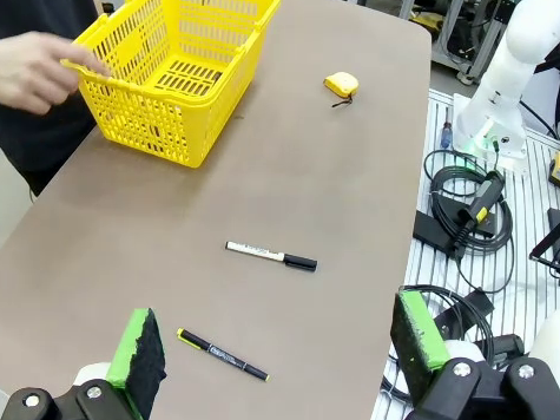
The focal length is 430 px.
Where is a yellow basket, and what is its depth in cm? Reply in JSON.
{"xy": [178, 63], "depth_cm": 88.2}
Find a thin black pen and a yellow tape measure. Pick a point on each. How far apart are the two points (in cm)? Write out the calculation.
Thin black pen: at (221, 353), depth ≈ 52.1 cm
Yellow tape measure: at (342, 83), depth ≈ 85.3 cm
Offset across the image ≈ 48.3 cm
Depth offset = 85.3 - 52.1 = 33.2 cm
Straight-line distance = √(offset across the image² + depth offset²) = √(48.3² + 33.2²) = 58.6 cm
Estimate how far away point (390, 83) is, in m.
0.904
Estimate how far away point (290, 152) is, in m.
0.751
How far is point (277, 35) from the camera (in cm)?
98.3
